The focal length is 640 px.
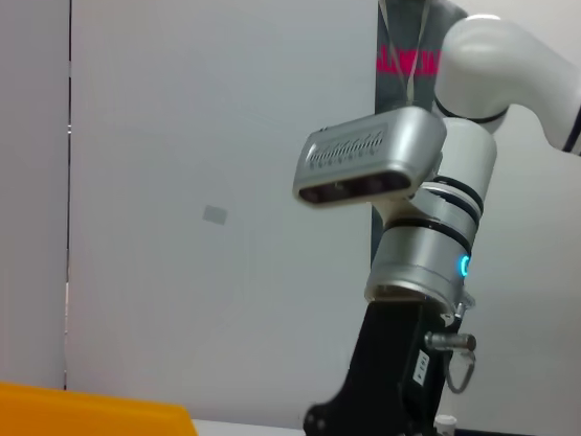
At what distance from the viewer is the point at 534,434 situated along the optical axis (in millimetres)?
2520

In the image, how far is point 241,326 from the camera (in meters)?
0.821

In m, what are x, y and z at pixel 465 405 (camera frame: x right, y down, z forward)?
(0.690, 0.742, 2.552)

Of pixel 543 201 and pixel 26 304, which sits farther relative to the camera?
pixel 543 201

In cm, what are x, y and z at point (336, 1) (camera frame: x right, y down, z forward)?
(5.7, -26.8, 79.4)

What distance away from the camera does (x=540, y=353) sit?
249.5 centimetres

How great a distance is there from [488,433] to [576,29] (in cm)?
156.8

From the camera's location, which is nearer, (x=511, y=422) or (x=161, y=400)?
(x=161, y=400)

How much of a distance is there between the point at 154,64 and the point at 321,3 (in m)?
0.227

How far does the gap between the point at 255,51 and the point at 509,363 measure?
81.78 inches

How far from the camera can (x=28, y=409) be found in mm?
515

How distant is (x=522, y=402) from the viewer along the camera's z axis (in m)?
2.523

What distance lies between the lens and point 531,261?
2.469 metres

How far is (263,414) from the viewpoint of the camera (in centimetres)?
82.1

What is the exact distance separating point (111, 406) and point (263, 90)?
1.486 ft

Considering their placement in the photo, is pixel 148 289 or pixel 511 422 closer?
pixel 148 289

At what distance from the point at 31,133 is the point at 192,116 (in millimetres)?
194

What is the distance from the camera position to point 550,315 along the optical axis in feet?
8.126

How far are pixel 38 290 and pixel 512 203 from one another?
205.1 cm

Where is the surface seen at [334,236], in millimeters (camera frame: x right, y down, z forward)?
(56, 24, 804)

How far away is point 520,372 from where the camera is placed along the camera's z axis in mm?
2512
